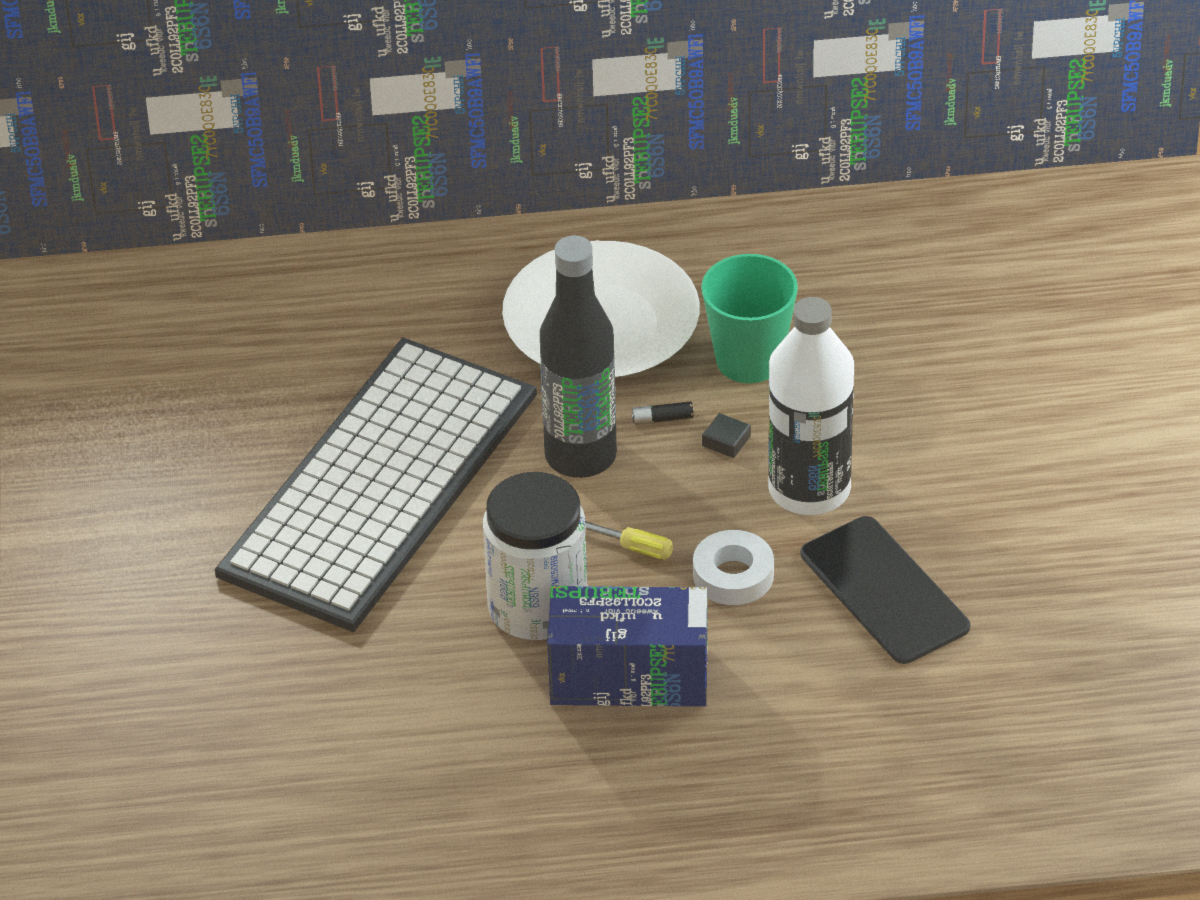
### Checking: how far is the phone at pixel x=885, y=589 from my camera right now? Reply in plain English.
The z-distance from the camera to the phone at pixel x=885, y=589 is 3.7 m.

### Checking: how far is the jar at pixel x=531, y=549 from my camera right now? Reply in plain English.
The z-distance from the camera to the jar at pixel x=531, y=549 is 3.6 m.

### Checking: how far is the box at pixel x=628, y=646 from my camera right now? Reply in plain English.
The z-distance from the camera to the box at pixel x=628, y=646 is 3.5 m.

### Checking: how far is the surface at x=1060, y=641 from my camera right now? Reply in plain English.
The z-distance from the camera to the surface at x=1060, y=641 is 3.6 m.

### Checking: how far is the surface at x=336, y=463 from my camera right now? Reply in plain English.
The z-distance from the camera to the surface at x=336, y=463 is 3.8 m.

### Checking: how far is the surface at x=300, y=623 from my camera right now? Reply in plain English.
The z-distance from the camera to the surface at x=300, y=623 is 3.7 m.

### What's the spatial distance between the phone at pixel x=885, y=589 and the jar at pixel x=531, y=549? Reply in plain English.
A straight line from the phone at pixel x=885, y=589 to the jar at pixel x=531, y=549 would be 0.3 m long.

